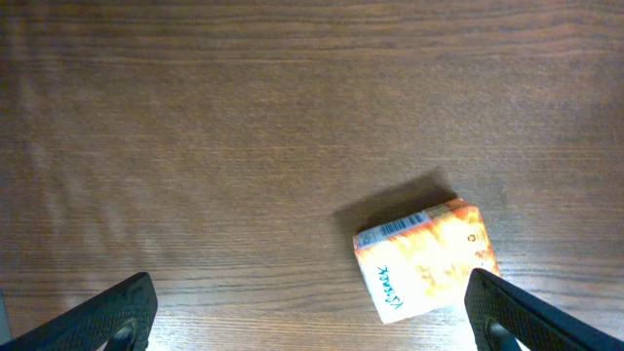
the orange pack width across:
75 mm.
